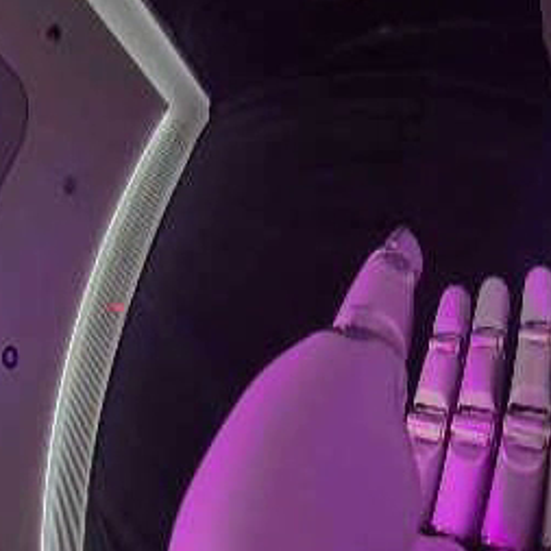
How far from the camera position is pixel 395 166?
2.710 feet

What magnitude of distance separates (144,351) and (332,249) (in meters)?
0.944

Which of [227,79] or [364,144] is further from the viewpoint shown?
[227,79]

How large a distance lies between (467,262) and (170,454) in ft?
3.523

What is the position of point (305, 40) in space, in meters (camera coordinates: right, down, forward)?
(0.080, -0.897, 1.281)

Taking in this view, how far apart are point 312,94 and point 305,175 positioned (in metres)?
0.418

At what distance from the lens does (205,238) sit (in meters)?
1.270

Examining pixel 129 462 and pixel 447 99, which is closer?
pixel 447 99

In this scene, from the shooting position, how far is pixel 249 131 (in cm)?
142.2

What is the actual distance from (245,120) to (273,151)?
391 mm

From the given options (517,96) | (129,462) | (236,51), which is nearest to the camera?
(517,96)

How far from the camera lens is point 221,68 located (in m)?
1.668

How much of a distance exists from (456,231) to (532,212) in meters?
0.206

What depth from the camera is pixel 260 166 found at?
1231mm

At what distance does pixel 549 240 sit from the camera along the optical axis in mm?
468

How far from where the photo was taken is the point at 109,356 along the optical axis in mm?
1532

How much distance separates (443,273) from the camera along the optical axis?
2.026 ft

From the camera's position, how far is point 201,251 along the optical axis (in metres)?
1.254

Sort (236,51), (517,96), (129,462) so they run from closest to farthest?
(517,96) → (129,462) → (236,51)

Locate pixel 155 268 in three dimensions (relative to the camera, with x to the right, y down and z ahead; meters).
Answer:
(-0.606, -0.044, 1.479)

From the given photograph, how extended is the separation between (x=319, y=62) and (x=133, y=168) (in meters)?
1.084

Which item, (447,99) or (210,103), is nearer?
(447,99)

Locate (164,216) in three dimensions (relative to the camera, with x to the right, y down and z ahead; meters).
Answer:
(-0.620, -0.272, 1.638)
